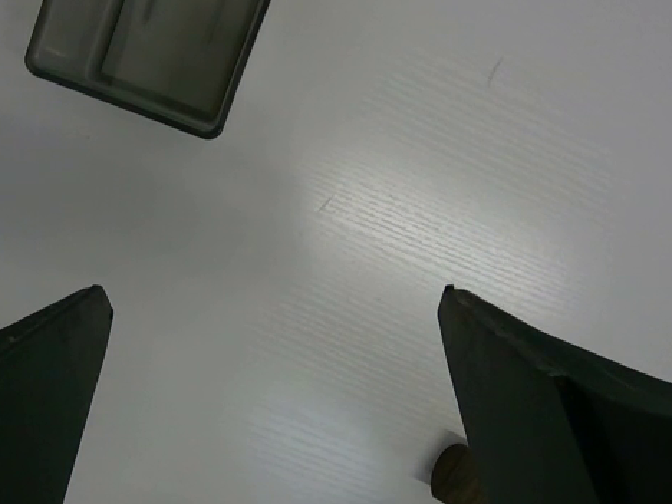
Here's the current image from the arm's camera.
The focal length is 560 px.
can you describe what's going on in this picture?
a camera looks down past two dark gripper fingers at a pale, mostly empty surface with light glinting off it. part of a dark grey-green tray with a divider shows at the top left, and a small dark brown object is partly hidden by the finger at the bottom right.
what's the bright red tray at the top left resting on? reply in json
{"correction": "the tray at the top left isn't bright red, it's a dark grey-green", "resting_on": "a pale, whitish surface"}
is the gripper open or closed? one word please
open
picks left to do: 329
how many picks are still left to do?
there are 329 picks left to do.
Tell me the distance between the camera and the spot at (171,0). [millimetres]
266 mm
